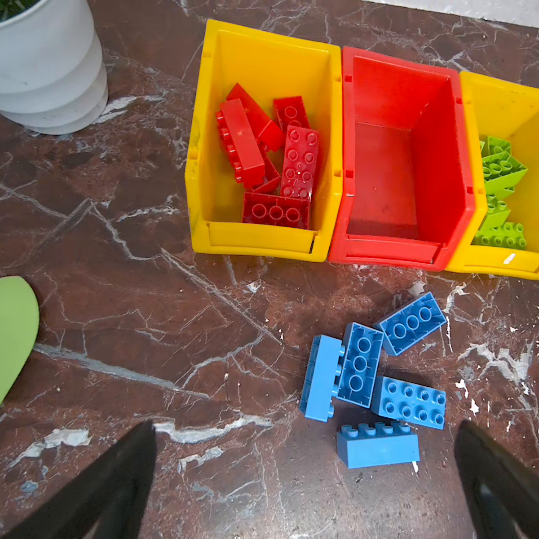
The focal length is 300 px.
| camera depth of the red bin | 11.3 in |
| the red bin major axis length | 7.2 in |
| depth of the brown marble table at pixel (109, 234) | 11.0 in |
| estimated 3D distance, the brown marble table to the red bin at pixel (384, 254) | 10.1 in |
